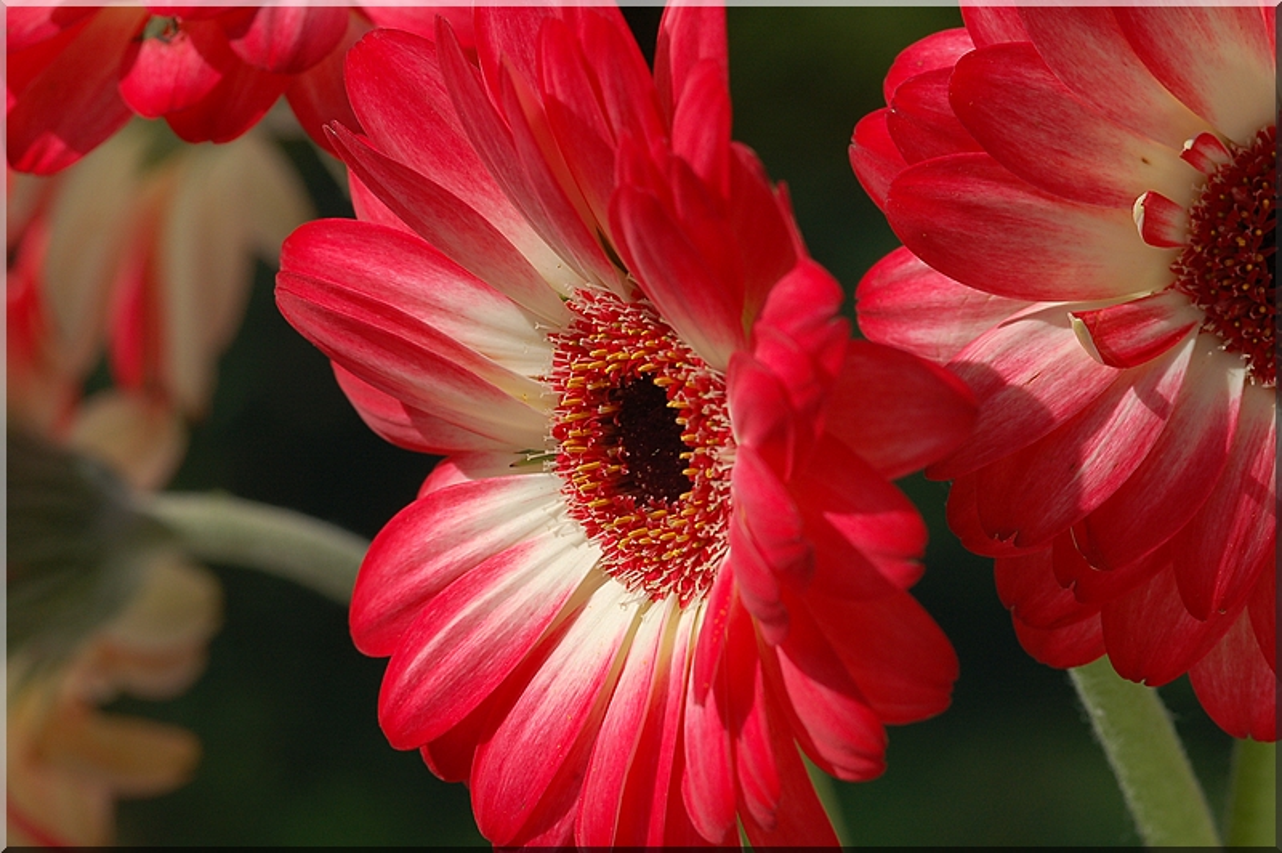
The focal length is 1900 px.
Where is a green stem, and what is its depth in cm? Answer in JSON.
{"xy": [262, 539], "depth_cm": 24.0}
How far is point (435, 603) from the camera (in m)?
0.195
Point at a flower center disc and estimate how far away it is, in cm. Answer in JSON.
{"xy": [641, 448], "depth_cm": 20.2}
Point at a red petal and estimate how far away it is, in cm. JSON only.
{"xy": [1018, 234], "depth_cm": 16.8}
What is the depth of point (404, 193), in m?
0.184
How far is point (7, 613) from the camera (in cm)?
23.2
